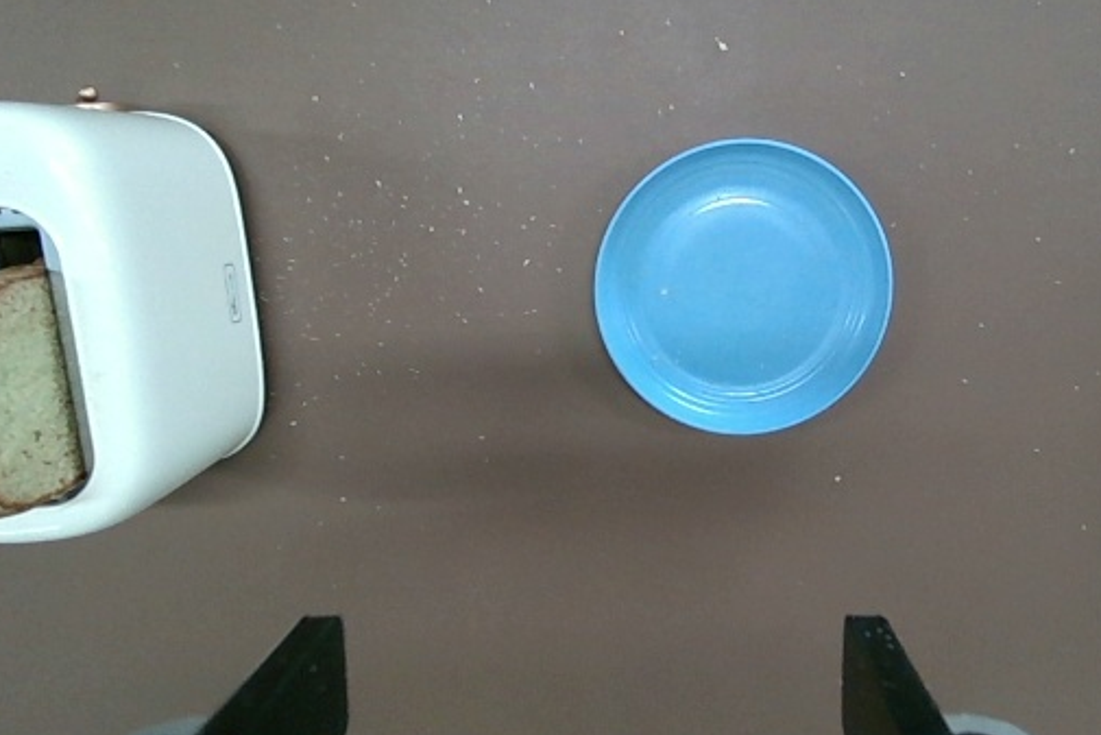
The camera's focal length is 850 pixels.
What is the true 3D distance from the toaster at 99,190 to the blue plate at 742,271? Tell me briefly.
Estimated: 37.1 cm.
Determine whether the blue plate is narrower than 40 cm. Answer yes or no.
yes
At what distance from the camera does the blue plate appear? Tell me briefly.
Somewhere near 57.3 cm.
